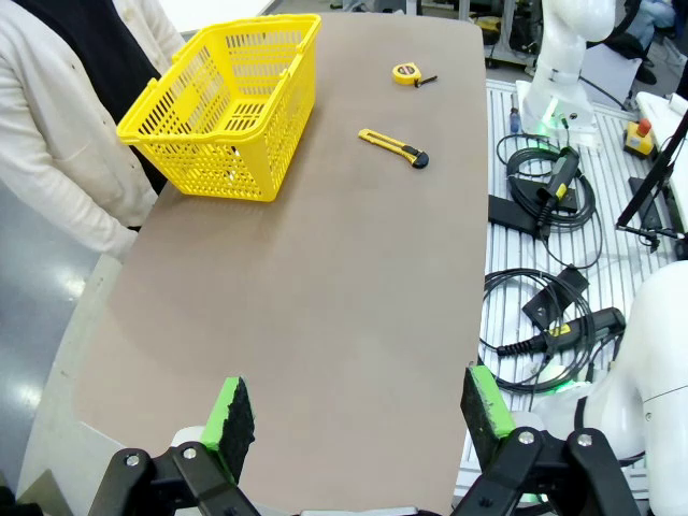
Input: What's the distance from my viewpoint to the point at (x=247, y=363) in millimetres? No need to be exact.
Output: 515
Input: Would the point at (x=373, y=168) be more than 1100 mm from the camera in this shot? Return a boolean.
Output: false
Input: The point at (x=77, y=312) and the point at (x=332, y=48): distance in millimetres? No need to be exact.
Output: 1665
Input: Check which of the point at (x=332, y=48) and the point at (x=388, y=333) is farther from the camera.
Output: point at (x=332, y=48)
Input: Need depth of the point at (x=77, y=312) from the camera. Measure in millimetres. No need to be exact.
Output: 1598
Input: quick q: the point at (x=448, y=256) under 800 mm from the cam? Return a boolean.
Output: true
